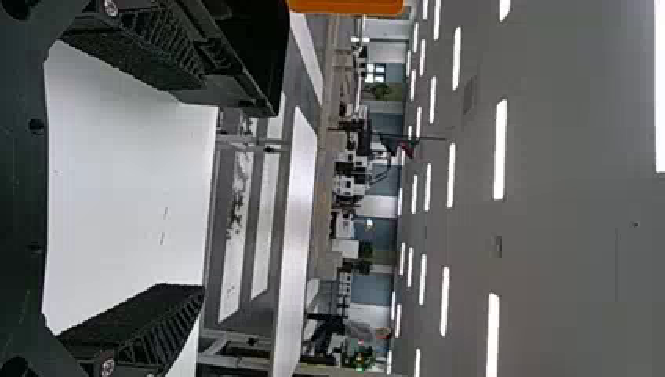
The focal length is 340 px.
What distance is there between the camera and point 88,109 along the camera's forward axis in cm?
34.7

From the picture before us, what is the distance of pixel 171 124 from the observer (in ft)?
1.62

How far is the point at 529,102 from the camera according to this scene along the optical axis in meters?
3.70

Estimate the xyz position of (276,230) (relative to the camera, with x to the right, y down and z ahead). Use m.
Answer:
(-0.667, 0.517, 4.077)

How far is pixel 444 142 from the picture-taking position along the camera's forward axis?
7.57 meters

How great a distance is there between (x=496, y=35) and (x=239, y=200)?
4402 mm

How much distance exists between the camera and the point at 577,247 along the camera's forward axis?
2631 millimetres

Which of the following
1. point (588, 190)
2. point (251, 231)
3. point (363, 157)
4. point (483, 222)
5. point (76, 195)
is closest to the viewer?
point (76, 195)

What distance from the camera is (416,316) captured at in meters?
9.01

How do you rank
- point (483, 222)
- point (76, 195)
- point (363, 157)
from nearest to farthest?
point (76, 195)
point (483, 222)
point (363, 157)

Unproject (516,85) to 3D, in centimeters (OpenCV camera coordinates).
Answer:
(220.5, -121.4, 404.6)

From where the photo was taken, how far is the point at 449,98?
7.51 metres

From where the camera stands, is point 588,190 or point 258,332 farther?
point 258,332

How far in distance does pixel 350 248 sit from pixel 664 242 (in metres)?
9.63

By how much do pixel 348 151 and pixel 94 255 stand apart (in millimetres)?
9358

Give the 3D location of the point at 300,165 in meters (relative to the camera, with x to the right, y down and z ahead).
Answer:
(-0.140, -0.092, 1.485)

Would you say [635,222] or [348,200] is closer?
[635,222]

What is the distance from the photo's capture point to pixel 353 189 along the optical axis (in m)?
10.15

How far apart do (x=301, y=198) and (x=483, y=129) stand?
435.1 centimetres

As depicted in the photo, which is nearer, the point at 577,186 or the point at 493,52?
the point at 577,186

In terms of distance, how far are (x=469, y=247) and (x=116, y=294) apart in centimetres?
551.0

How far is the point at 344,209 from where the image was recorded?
10124 millimetres

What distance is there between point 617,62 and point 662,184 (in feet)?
3.27
